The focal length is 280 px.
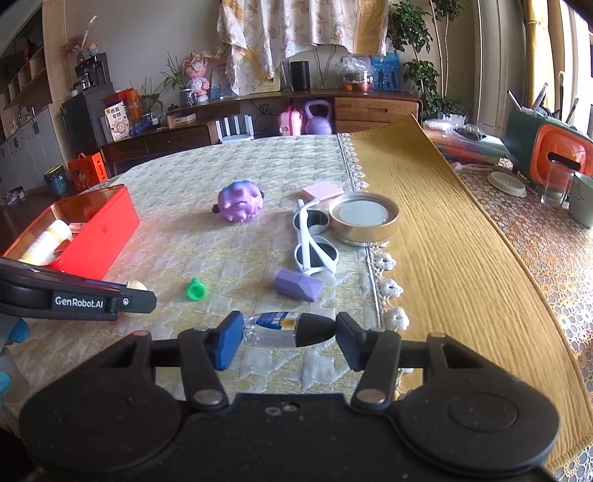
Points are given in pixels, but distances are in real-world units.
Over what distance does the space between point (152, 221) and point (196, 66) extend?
1.885m

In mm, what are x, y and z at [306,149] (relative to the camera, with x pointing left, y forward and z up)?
(-31, 534, 211)

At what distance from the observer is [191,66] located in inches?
63.27

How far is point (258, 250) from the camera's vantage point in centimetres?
28.5

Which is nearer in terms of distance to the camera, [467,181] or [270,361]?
[270,361]

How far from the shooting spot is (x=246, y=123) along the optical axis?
1758 mm

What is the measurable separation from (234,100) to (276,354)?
71.30 inches

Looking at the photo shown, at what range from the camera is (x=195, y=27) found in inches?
56.76

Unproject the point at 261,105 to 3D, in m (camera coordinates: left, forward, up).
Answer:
(0.224, 1.832, 1.091)

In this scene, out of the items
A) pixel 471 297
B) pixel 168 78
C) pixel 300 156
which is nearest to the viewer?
pixel 471 297

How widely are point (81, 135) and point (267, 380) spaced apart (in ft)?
9.232

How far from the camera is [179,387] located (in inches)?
6.60

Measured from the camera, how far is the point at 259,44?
4.669ft

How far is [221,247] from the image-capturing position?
0.296 meters

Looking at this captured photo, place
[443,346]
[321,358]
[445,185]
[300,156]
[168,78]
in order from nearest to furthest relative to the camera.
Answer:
[443,346] < [321,358] < [445,185] < [300,156] < [168,78]

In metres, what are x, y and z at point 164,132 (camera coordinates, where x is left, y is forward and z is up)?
(0.933, 1.735, 0.886)

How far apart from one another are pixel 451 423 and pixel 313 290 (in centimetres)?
17.8

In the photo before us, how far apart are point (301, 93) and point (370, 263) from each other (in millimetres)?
1624

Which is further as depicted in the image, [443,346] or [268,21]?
[268,21]

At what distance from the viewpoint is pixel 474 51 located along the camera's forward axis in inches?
42.23

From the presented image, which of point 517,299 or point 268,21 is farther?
point 268,21

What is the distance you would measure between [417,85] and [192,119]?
5.111ft

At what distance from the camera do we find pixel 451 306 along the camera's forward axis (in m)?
0.203
